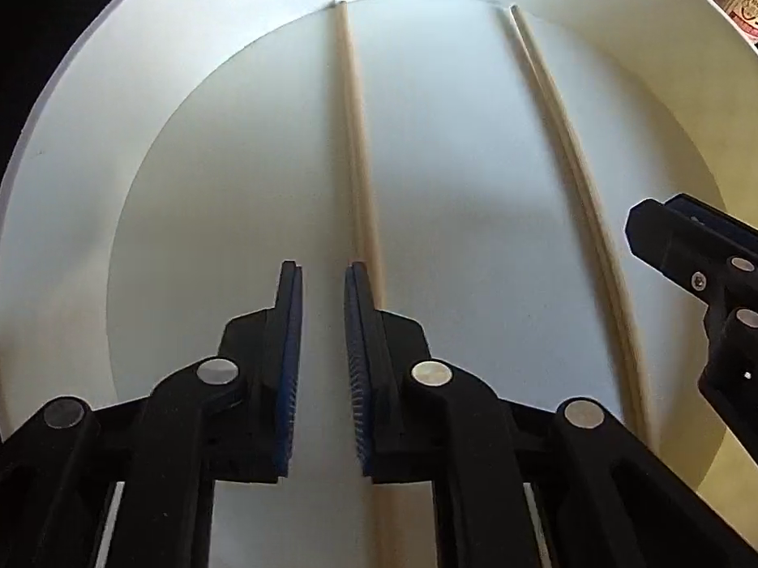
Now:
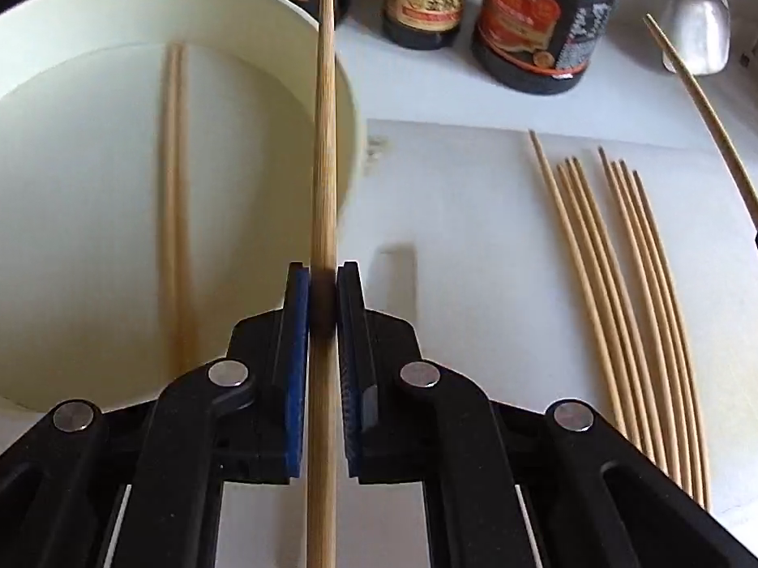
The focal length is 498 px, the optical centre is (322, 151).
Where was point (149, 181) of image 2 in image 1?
[567, 263]
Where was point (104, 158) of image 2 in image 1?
[481, 217]
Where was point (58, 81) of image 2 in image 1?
[330, 47]
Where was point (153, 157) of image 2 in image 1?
[559, 219]
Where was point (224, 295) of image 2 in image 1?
[675, 425]
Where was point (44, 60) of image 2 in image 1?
[296, 4]
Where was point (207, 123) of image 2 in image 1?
[609, 161]
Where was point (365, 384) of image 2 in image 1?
on the gripper
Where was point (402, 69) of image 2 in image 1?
hidden
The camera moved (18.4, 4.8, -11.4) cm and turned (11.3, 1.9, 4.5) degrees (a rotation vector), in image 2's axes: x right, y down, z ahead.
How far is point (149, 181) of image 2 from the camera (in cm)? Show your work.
In image 1: (567, 263)
Lens distortion: too large to triangulate
Depth ≈ 26.7 cm
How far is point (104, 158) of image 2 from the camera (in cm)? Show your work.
In image 1: (481, 217)
Lens distortion: too large to triangulate
Depth ≈ 27.7 cm
